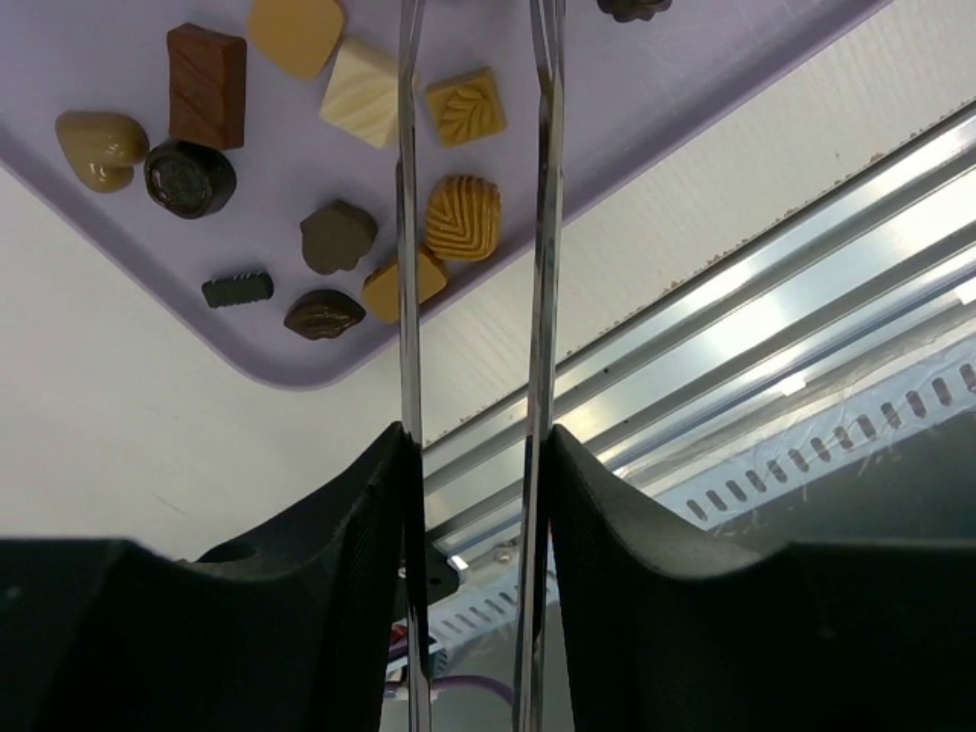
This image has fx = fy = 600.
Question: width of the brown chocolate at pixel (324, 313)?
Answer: 1.0 inches

